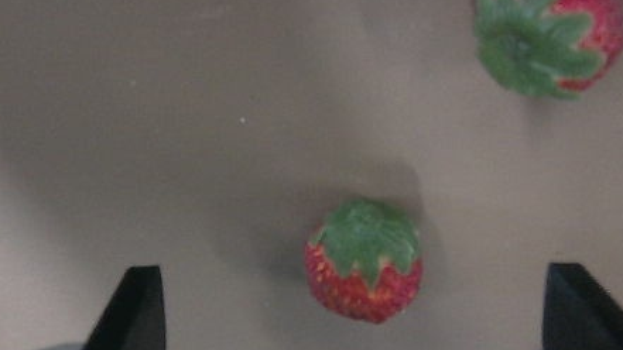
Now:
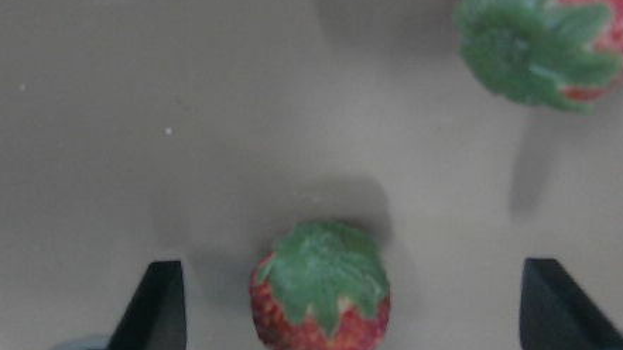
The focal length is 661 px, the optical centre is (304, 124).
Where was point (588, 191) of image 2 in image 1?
[593, 179]
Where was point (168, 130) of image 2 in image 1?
[243, 119]
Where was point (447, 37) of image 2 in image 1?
[468, 44]
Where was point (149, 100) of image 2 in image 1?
[229, 94]
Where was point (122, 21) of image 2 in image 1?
[212, 30]
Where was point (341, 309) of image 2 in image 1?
[381, 265]
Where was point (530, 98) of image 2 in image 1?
[532, 88]
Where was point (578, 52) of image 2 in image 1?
[566, 51]
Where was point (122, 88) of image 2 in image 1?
[209, 83]
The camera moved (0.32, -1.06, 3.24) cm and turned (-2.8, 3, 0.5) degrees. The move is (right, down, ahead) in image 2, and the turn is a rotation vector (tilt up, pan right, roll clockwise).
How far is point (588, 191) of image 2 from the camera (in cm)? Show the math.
Match in image 1: (593, 179)
Lens distortion: small
With the camera's turn undone = (593, 179) rotated by (2.8, -3, -0.5) degrees = (552, 143)
Shift in y = 143 - 191 = -48 px
Pixels from centre = 143 - 124 = 19 px
Depth = (focal length * move down - pixels from centre * move ahead) / shift = (661 * (-1.06) - 19 * 3.24) / (-48) = (-700.66 - 61.56) / (-48) = -762.22 / (-48) = 15.9 cm
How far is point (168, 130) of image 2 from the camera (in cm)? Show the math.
Match in image 1: (243, 119)
Lens distortion: small
With the camera's turn undone = (243, 119) rotated by (2.8, -3, -0.5) degrees = (208, 87)
Shift in y = 87 - 130 = -43 px
Pixels from centre = 87 - 124 = -37 px
Depth = (focal length * move down - pixels from centre * move ahead) / shift = (661 * (-1.06) - (-37) * 3.24) / (-43) = (-700.66 - (-119.88)) / (-43) = -580.78 / (-43) = 13.5 cm
